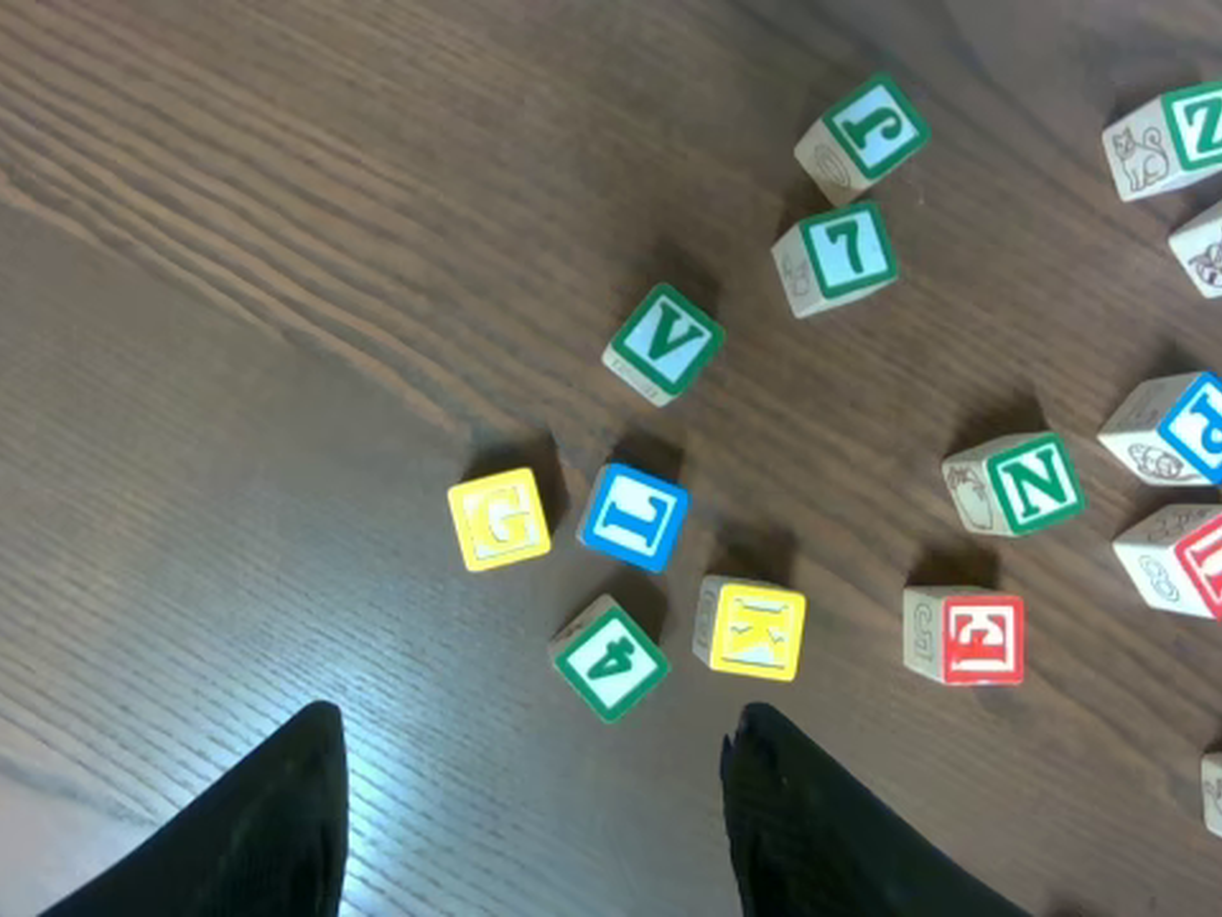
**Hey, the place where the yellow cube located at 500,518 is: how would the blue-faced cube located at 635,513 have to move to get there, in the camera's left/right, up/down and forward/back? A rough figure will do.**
left: 5 cm, down: 0 cm and back: 0 cm

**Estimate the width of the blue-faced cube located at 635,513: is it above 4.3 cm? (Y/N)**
N

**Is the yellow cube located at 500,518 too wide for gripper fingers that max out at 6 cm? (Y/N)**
N

